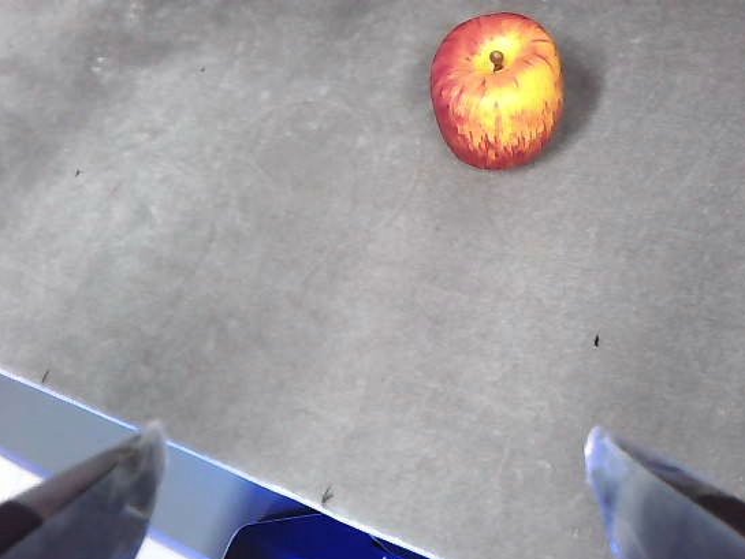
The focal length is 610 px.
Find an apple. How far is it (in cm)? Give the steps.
Location: (496, 88)
Opposite edges: (431, 101), (563, 82)
Size in the image = sqrt((563 - 431)**2 + (101 - 82)**2) = 133 px
True size ~ 6.7 cm
Depth = focal length * true size / size in the image = 610 * 6.7 / 133 = 30.7 cm
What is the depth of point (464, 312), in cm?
34.2
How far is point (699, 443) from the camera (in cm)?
28.6
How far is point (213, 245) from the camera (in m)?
0.407
